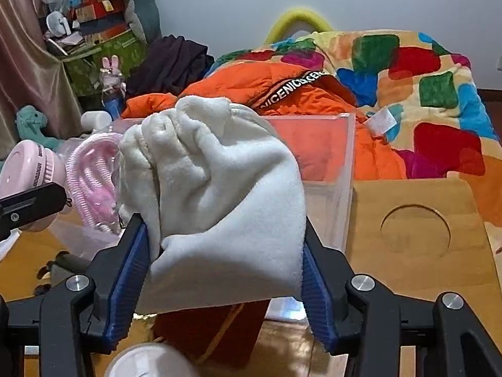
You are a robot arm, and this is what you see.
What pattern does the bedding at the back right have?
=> Colourful patchwork blocks
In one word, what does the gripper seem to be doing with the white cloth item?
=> Lifting
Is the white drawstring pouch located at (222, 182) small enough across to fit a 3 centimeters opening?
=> No.
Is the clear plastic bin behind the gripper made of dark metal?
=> No, the bin is made of clear plastic.
